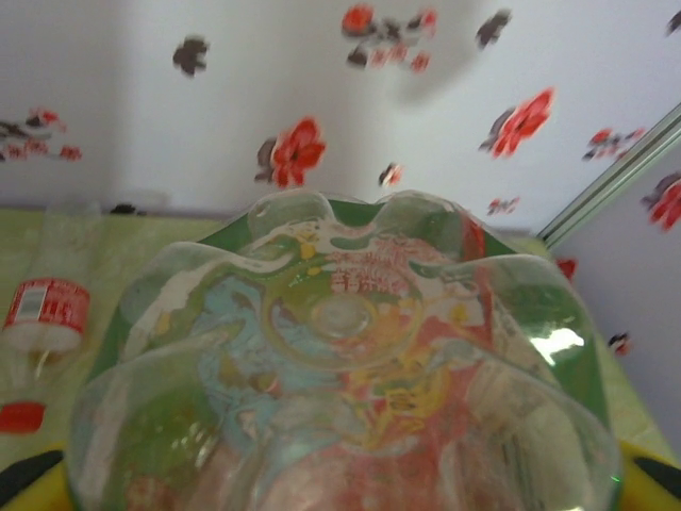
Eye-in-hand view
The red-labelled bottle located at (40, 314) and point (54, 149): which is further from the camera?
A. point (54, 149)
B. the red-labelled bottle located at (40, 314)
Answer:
A. point (54, 149)
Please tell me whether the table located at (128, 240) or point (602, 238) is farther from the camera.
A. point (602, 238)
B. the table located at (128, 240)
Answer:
A. point (602, 238)
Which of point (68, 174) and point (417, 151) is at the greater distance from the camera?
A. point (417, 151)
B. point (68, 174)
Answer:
A. point (417, 151)
